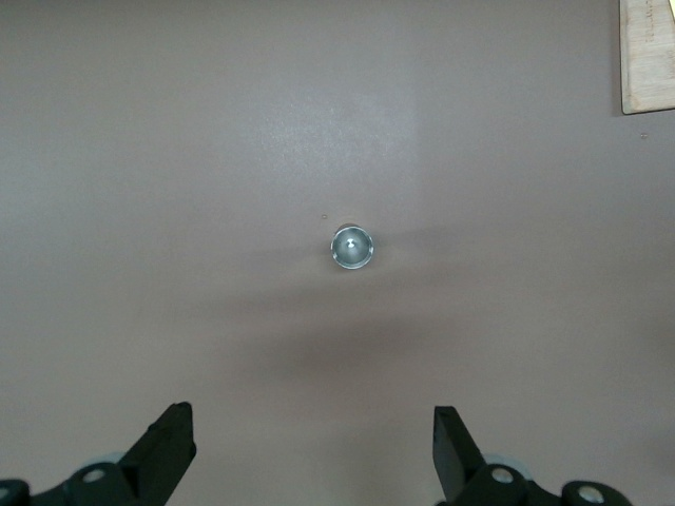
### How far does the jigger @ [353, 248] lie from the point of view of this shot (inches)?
about 18 inches

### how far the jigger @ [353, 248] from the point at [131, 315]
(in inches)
about 14 inches

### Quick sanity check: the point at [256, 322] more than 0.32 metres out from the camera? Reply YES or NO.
YES

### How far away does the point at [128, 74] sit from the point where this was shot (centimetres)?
about 54 centimetres

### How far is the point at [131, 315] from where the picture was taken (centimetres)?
about 59 centimetres

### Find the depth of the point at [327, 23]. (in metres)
about 0.53 metres

